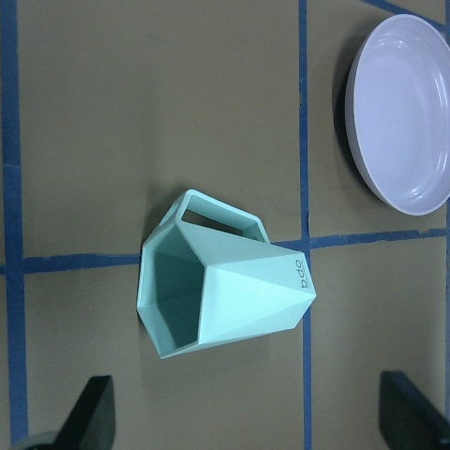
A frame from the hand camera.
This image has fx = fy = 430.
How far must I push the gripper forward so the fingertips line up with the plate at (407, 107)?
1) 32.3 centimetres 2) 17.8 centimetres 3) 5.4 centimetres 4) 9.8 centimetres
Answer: 1
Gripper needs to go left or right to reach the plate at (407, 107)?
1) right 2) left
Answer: 1
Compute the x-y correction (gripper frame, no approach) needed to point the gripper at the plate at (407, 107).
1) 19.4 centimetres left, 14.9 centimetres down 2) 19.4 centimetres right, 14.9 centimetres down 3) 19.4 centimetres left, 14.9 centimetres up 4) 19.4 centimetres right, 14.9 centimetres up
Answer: 4
